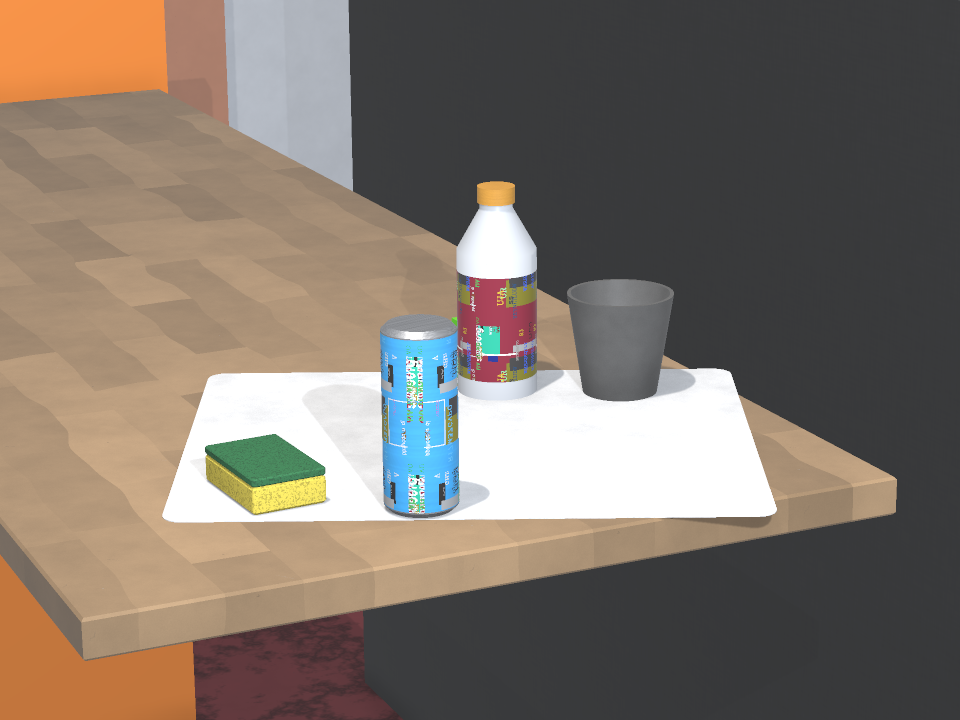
[INFO] the bottle at (496,300) camera distance: 7 ft
[INFO] measured depth of the can at (420,415): 6 ft
[INFO] the cup at (620,336) camera distance: 6 ft
